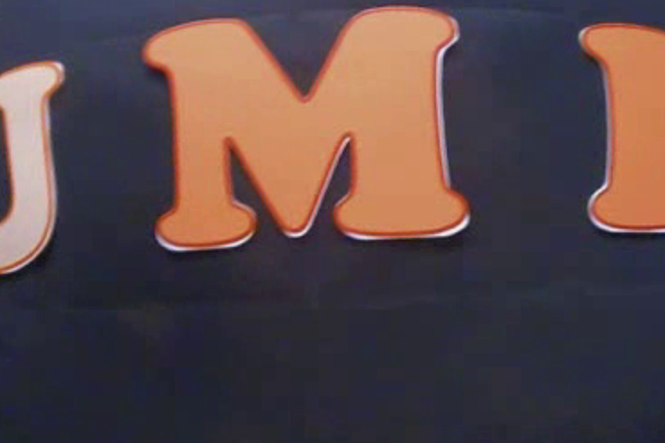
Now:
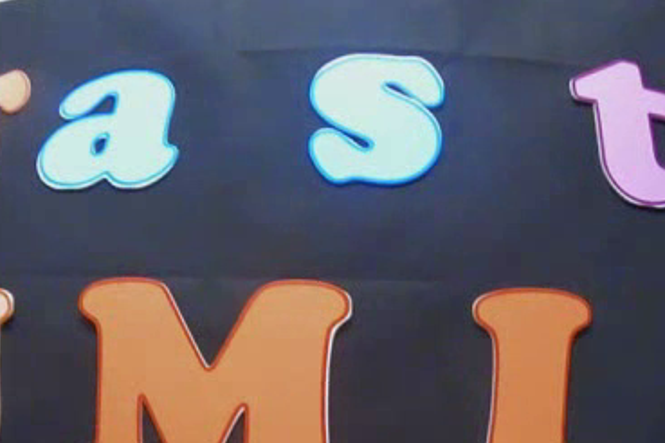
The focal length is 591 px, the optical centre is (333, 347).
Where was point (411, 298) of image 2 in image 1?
[517, 25]
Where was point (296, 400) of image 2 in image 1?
[407, 125]
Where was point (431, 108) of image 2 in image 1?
out of view
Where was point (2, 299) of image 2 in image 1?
[49, 71]
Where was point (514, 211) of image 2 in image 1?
out of view
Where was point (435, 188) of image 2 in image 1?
out of view
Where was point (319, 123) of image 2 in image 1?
out of view
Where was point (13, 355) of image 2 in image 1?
[66, 128]
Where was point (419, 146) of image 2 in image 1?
out of view
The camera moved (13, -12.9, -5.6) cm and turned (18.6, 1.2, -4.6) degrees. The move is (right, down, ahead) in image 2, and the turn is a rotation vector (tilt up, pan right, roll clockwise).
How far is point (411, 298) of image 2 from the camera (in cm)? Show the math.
In image 1: (517, 25)
Lens distortion: too large to triangulate
Depth by eye ≈ 75.1 cm
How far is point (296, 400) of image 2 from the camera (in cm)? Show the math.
In image 1: (407, 125)
Lens distortion: too large to triangulate
Depth by eye ≈ 75.2 cm
